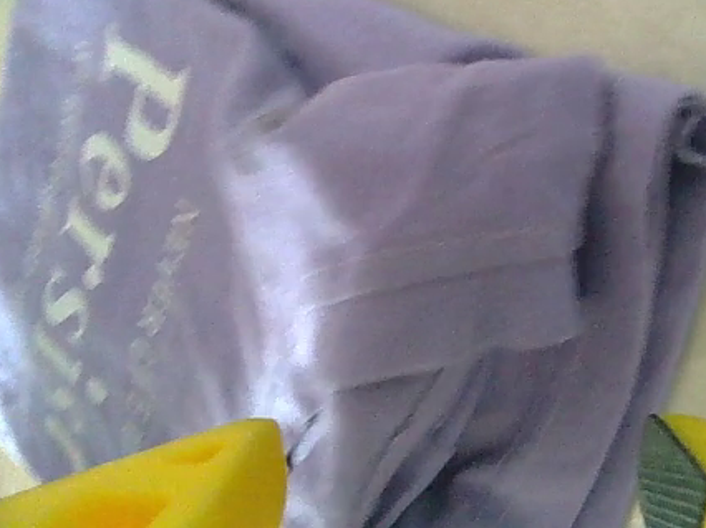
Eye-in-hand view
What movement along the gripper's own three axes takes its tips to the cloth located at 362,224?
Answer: left by 1.7 centimetres / up by 2.0 centimetres / forward by 3.1 centimetres
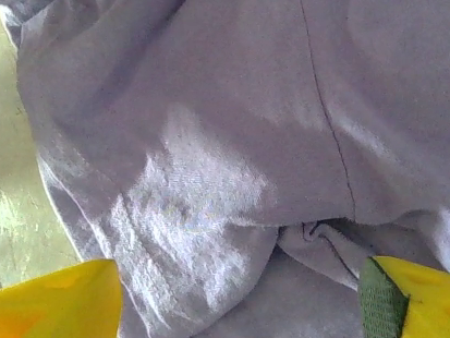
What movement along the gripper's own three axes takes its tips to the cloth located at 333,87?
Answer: right by 3.1 centimetres / up by 2.0 centimetres / forward by 6.2 centimetres
